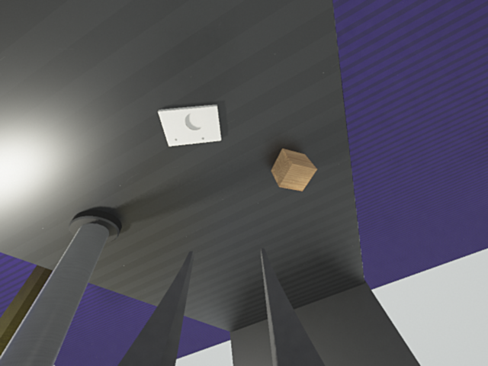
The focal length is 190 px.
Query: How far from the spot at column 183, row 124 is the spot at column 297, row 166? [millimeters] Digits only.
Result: 207
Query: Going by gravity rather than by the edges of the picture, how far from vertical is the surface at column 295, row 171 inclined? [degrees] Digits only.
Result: 90
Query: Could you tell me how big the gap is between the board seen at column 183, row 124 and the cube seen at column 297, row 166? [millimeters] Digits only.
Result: 123
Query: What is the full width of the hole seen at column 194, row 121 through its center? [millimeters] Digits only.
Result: 29
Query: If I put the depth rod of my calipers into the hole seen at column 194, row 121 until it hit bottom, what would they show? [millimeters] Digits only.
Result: 5
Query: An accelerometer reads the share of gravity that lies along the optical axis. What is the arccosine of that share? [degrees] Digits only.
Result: 40
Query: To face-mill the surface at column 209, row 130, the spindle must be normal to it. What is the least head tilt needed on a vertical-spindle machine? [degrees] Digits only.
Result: 0
